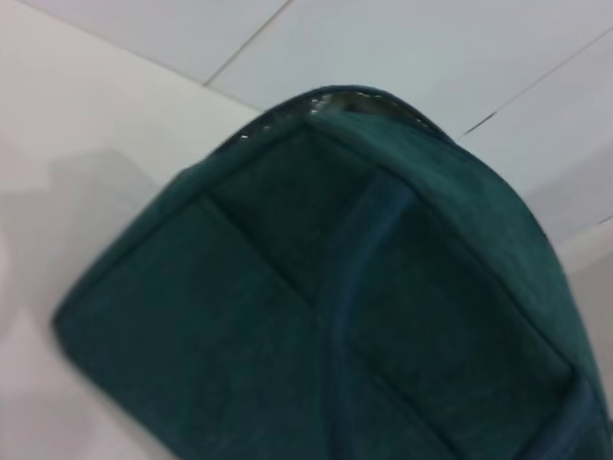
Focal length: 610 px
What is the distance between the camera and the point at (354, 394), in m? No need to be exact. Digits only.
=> 0.28
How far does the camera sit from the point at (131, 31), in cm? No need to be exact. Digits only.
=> 48
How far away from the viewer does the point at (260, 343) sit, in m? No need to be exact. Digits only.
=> 0.27
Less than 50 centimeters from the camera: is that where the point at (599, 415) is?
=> yes
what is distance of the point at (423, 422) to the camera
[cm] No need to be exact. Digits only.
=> 27
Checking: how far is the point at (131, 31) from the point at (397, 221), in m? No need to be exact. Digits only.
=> 0.33
